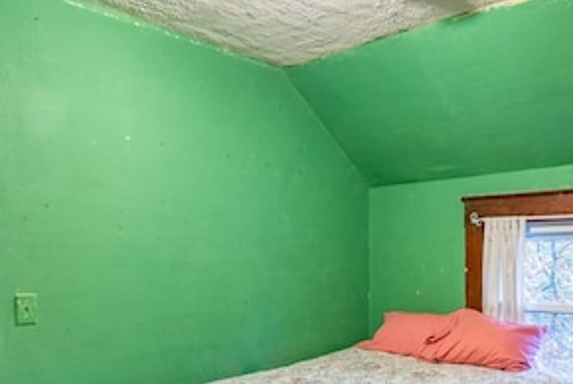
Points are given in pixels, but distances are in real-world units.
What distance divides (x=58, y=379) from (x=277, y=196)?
148 centimetres

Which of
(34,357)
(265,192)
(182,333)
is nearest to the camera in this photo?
(34,357)

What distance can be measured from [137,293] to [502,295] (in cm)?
200

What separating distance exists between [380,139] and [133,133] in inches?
58.4

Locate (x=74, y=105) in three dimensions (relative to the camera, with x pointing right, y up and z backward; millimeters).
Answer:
(-864, 337, -2464)

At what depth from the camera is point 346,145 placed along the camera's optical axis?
3.57 metres

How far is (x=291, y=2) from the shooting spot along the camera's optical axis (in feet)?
7.89

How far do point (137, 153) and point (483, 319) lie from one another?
2038 mm

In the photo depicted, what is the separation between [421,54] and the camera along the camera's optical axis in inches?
106

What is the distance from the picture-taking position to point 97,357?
2.36 m

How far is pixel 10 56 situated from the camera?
2335 mm

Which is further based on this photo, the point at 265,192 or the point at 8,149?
the point at 265,192

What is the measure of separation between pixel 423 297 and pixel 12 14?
8.53 ft

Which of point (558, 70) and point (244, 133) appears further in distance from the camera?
point (244, 133)

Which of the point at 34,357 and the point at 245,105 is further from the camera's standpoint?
the point at 245,105

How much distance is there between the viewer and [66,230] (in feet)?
7.78

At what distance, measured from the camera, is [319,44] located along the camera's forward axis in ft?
9.35

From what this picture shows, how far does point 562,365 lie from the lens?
2.73 m

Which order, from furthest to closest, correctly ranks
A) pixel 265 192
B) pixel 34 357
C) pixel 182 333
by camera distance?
pixel 265 192
pixel 182 333
pixel 34 357

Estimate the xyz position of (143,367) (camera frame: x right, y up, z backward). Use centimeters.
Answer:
(-65, -83, -248)

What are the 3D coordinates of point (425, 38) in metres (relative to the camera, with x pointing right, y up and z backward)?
(0.70, 0.73, -2.60)

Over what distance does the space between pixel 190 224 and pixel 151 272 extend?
0.31m

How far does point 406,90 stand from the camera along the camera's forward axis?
294cm
